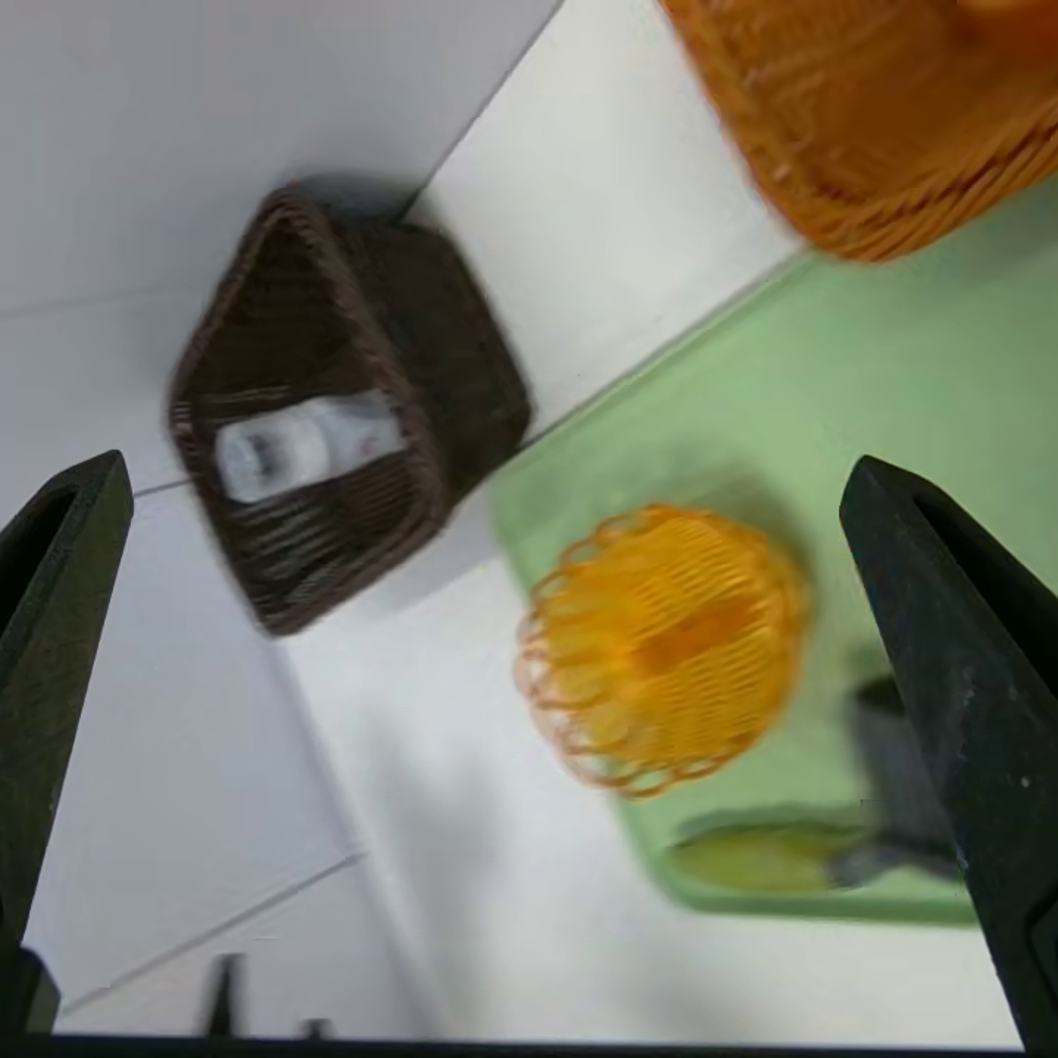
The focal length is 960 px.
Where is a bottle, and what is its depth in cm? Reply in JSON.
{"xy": [310, 443], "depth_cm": 46.9}
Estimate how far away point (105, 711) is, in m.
0.85
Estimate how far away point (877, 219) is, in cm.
25.7
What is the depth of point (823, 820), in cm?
43.3
